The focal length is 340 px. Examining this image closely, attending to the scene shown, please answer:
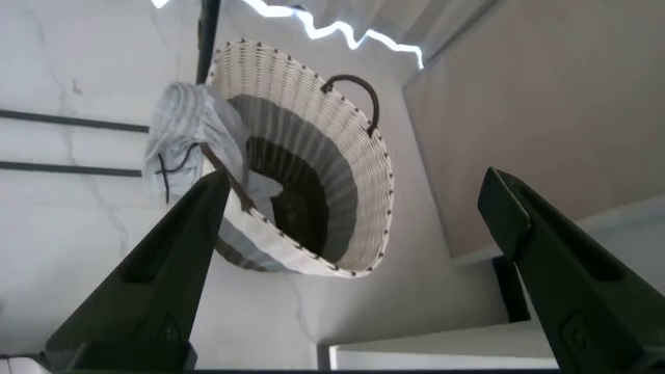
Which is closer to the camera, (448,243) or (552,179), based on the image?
(552,179)

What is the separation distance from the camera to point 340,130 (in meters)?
0.78

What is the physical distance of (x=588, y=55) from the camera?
93.2cm

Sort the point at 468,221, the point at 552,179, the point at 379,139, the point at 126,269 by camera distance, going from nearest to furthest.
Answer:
1. the point at 126,269
2. the point at 379,139
3. the point at 552,179
4. the point at 468,221

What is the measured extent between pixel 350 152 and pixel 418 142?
0.72m

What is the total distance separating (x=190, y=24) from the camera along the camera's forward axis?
1185 mm

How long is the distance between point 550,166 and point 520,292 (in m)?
0.51

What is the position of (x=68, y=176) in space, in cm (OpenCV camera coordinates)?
(-67.8, -2.5, 85.8)

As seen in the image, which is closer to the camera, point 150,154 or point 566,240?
point 566,240

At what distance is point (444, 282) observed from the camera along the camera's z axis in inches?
47.36

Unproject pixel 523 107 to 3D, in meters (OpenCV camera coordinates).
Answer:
(0.619, -0.251, 1.075)

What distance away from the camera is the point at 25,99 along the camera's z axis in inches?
34.83

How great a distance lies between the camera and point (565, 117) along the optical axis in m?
0.97

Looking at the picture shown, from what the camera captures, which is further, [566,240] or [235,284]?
[235,284]

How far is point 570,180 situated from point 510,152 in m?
0.20

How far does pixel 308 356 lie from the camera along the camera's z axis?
0.93 metres

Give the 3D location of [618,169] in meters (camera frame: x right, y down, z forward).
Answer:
(0.741, -0.041, 0.855)

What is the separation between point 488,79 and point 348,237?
823 millimetres

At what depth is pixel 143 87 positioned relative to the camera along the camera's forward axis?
1030 millimetres

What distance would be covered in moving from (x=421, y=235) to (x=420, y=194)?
16.7 centimetres

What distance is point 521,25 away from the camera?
110.5 centimetres

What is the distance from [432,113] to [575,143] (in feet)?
1.78

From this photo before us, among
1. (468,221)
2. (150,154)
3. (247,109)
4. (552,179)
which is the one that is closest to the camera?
(150,154)
